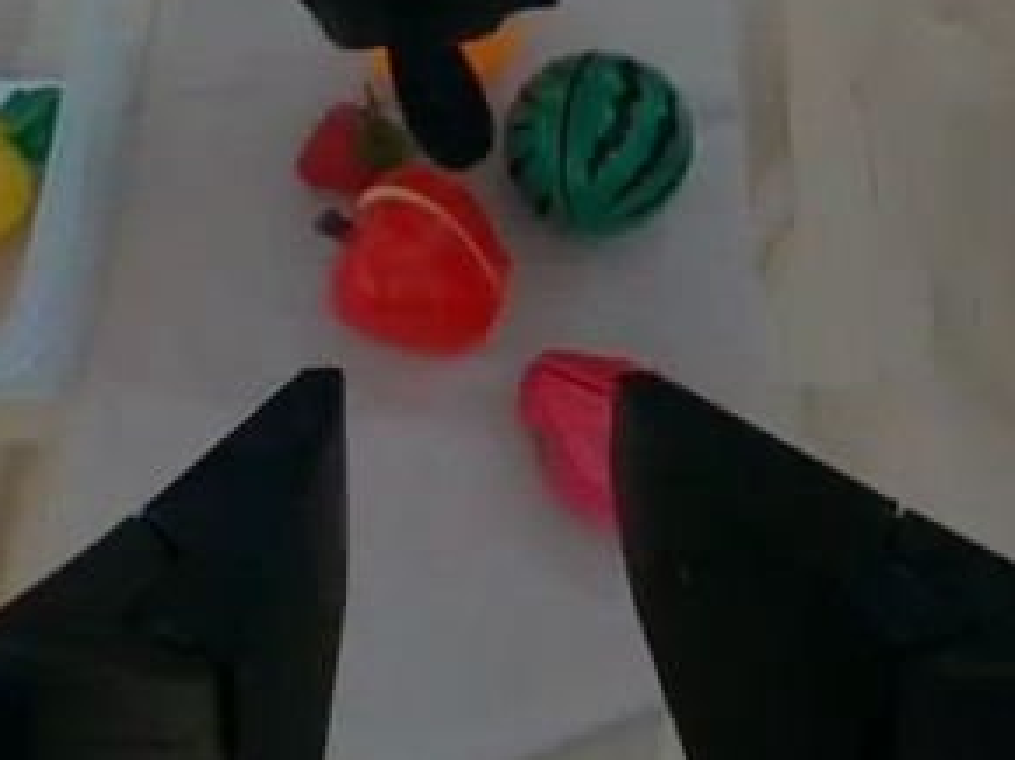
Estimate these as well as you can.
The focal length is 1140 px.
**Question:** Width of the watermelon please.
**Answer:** 0.060m

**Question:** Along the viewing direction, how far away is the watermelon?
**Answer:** 0.361m

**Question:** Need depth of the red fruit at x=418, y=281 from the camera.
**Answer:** 0.360m

